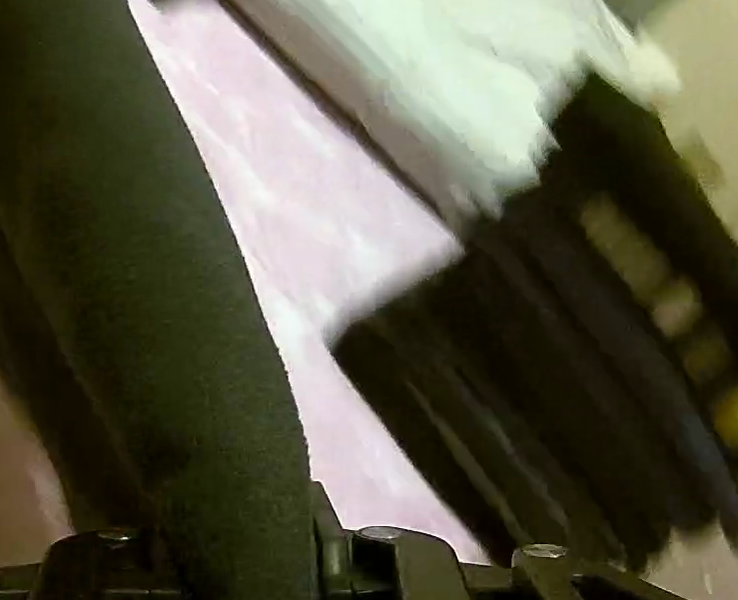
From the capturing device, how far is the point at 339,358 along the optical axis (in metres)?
0.59

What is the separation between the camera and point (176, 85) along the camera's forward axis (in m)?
0.63

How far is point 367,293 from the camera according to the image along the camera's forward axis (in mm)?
668

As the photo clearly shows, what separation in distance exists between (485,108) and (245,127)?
0.35m

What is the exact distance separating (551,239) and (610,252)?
46mm

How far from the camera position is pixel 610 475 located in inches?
22.10

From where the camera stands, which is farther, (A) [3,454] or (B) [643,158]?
(B) [643,158]

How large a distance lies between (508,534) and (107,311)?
20.78 inches

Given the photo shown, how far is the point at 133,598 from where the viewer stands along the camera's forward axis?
8.5 cm

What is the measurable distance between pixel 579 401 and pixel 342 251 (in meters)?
0.25

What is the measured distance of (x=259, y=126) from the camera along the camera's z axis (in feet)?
2.28

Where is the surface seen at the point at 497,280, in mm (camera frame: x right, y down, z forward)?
(98, -15, 569)

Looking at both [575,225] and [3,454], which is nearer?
[3,454]

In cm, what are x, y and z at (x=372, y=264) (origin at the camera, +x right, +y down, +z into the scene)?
(0.4, -3.3, 70.1)

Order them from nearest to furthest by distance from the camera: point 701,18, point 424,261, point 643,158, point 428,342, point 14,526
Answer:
point 14,526 → point 643,158 → point 428,342 → point 424,261 → point 701,18

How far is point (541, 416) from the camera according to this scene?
0.58m

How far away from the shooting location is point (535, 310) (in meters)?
0.56

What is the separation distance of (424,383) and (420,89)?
392 millimetres

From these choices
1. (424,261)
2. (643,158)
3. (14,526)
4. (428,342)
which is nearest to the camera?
(14,526)

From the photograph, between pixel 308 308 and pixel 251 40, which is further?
pixel 251 40

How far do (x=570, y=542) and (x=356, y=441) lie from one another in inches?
7.82

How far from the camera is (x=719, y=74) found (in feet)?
6.07

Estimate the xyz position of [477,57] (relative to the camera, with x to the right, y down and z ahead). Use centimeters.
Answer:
(16.0, -33.8, 101.9)
